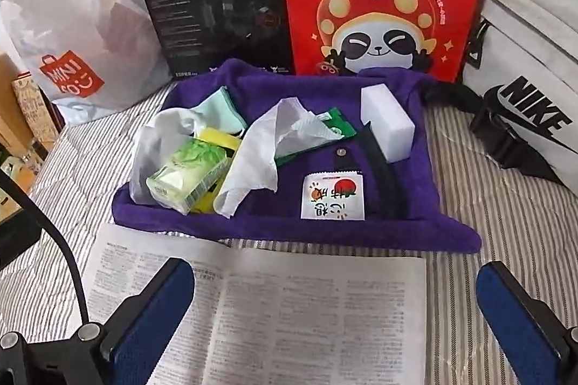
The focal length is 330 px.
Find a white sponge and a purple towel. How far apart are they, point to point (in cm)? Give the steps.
White sponge: pixel (393, 129), depth: about 33.4 cm
Purple towel: pixel (255, 224), depth: about 30.6 cm
Gap across the image: about 16.4 cm
Depth gap = 33.4 - 30.6 = 2.8 cm
Total distance = sqrt(gap across the image^2 + depth gap^2) = sqrt(16.4^2 + 2.8^2) = 16.6 cm
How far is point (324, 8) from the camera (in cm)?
37.2
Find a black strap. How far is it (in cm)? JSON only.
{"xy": [501, 142], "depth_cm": 36.1}
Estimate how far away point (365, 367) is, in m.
0.243
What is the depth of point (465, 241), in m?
0.300
